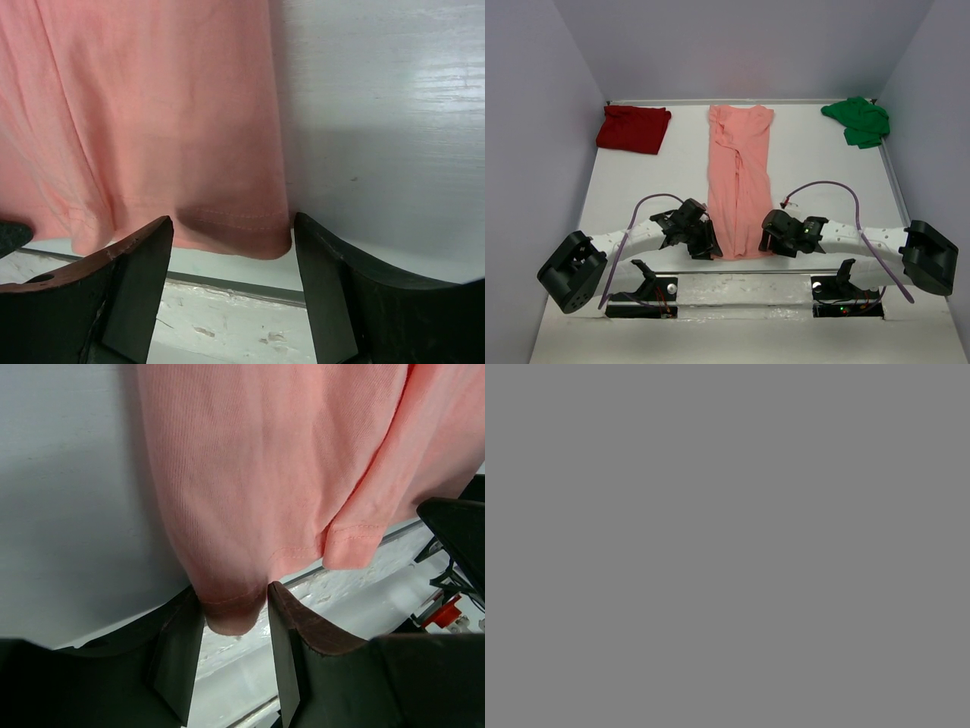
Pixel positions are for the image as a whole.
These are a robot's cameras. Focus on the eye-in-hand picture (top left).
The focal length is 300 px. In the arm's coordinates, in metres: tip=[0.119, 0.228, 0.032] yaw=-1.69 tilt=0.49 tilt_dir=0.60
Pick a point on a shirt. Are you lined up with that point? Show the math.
Shirt: at (152, 114)
Spot straight below the gripper: (233, 222)
Offset right in the picture ~ -0.037 m
Offset up in the picture ~ 0.052 m
Picture right, in the arm's axes = (cos(yaw), sin(yaw)) = (cos(-1.69), sin(-1.69)) = (-0.119, -0.993)
Picture up, in the arm's axes = (-sin(yaw), cos(yaw)) = (0.993, -0.119)
Move = offset right * picture right + offset up * picture up = -0.037 * (-0.119, -0.993) + 0.052 * (0.993, -0.119) = (0.056, 0.031) m
Target = tip + move = (0.119, 0.228) + (0.056, 0.031) = (0.175, 0.259) m
Length of the move = sqrt(0.056**2 + 0.031**2) = 0.064 m
Lined up (within 0.02 m)? 0.064 >= 0.02, so no
